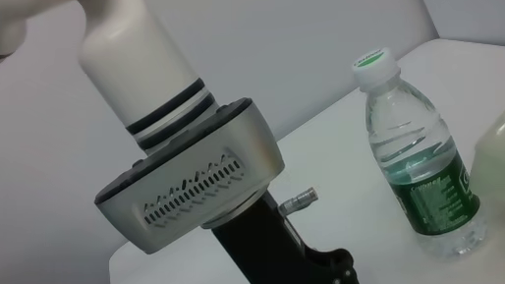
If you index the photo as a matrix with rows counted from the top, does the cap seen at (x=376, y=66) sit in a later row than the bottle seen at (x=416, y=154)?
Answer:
no
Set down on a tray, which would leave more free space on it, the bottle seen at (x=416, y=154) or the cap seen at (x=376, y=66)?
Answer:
the cap
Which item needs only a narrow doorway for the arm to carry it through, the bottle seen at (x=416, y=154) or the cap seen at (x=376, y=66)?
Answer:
the cap
